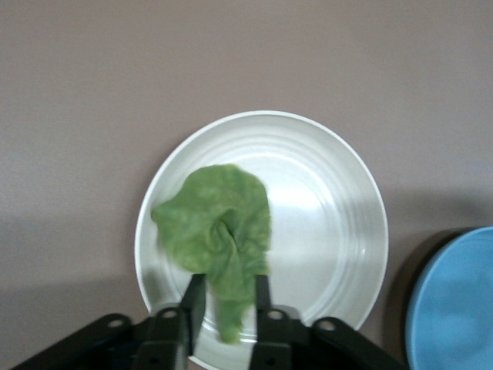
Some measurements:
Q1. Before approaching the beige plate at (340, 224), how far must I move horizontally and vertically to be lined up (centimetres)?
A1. Move 8.8 cm to the right and 2.3 cm up to align with the beige plate at (340, 224).

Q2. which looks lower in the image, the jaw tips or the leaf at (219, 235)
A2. In the image, the jaw tips appear lower than the leaf at (219, 235).

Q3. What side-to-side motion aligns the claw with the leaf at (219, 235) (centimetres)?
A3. Close to 0.9 cm to the left.

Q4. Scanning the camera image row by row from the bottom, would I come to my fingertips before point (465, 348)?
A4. No.

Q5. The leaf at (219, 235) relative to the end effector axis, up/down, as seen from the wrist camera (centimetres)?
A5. Shift 2.7 cm up to line up.

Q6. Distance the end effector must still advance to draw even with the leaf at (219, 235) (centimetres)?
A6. 4.1 cm more.

